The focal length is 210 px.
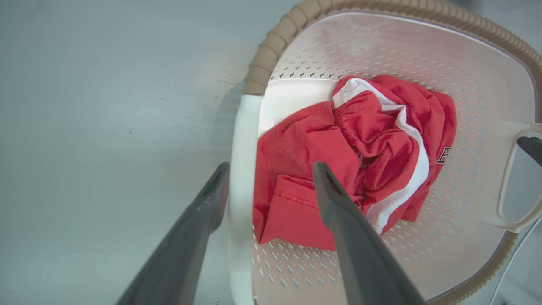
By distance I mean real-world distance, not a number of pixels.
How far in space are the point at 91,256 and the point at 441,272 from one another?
376 millimetres

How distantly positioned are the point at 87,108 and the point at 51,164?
6.6 cm

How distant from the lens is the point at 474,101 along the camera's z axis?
21.4 cm

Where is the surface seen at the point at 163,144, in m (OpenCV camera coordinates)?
(-0.117, -0.019, 0.223)

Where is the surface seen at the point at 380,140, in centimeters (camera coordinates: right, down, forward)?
(10.2, -2.0, 19.5)

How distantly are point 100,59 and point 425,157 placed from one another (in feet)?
1.083

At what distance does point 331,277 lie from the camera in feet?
0.648

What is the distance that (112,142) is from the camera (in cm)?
20.7

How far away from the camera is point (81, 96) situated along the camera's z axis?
194 millimetres

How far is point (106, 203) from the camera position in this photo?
0.692ft

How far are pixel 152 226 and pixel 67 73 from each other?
174 mm

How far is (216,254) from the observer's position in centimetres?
24.8

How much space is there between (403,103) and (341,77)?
6.9 centimetres

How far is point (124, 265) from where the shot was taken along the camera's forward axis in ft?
0.738

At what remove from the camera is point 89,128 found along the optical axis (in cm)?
19.9

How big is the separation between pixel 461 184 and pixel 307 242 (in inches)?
7.88

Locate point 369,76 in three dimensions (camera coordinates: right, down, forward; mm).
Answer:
(103, -92, 220)

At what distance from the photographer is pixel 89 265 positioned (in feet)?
0.701
